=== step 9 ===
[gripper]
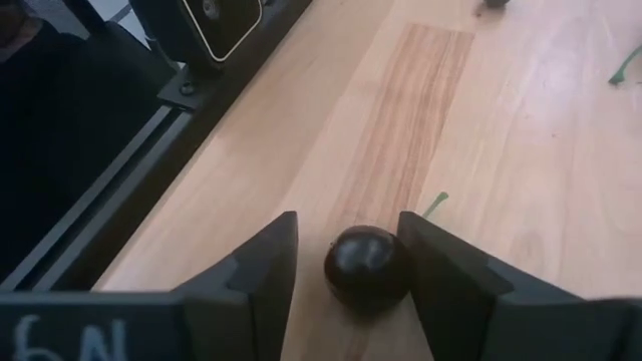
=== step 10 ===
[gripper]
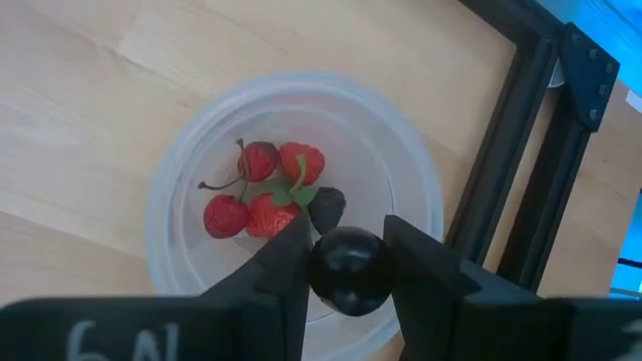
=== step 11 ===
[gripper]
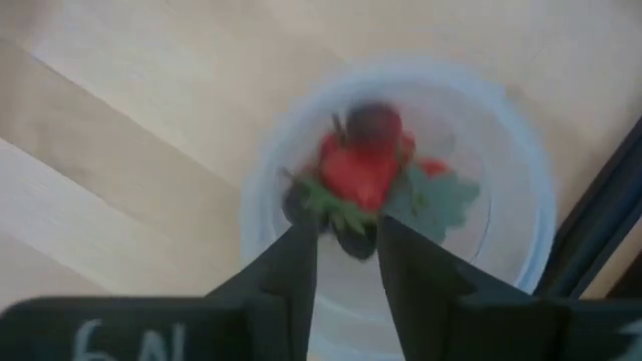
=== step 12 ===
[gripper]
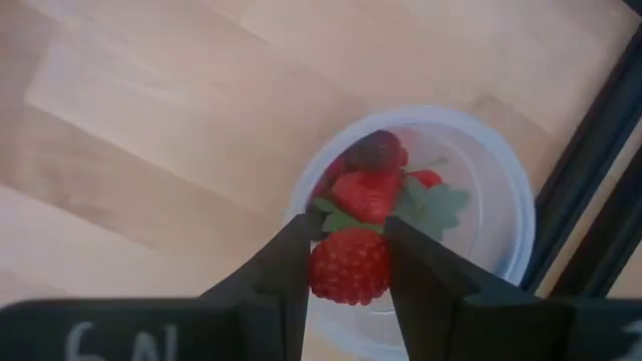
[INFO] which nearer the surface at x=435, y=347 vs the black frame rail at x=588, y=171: the surface at x=435, y=347
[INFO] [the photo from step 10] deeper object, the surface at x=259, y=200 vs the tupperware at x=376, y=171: the tupperware at x=376, y=171
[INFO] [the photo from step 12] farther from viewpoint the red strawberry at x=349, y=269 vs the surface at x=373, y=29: the surface at x=373, y=29
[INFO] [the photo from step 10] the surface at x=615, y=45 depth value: 264mm
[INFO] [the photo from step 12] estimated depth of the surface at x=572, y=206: 218mm
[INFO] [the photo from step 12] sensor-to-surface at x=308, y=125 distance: 196mm
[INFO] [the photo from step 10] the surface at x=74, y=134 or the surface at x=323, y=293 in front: the surface at x=323, y=293
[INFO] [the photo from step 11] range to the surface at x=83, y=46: 173mm
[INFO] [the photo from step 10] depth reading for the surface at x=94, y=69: 162mm
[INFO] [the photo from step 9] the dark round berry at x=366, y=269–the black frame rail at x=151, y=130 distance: 100mm
